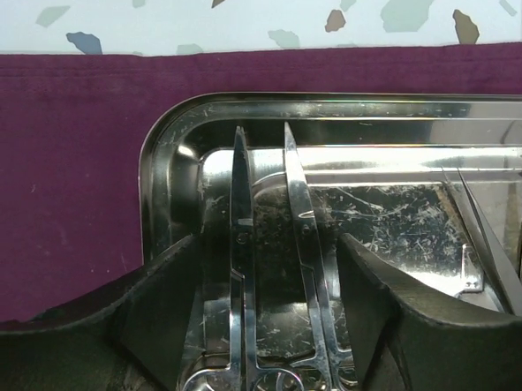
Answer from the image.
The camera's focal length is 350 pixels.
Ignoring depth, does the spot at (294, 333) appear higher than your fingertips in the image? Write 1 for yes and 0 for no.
0
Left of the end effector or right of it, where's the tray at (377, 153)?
right
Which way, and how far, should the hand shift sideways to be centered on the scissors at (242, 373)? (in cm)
left by 1.3 cm
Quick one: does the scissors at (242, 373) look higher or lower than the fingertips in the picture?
lower
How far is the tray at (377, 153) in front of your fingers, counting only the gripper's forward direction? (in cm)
3.4 cm
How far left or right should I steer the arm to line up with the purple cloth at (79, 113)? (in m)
left by 0.081 m
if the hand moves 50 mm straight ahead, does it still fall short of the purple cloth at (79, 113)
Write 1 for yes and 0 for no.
0
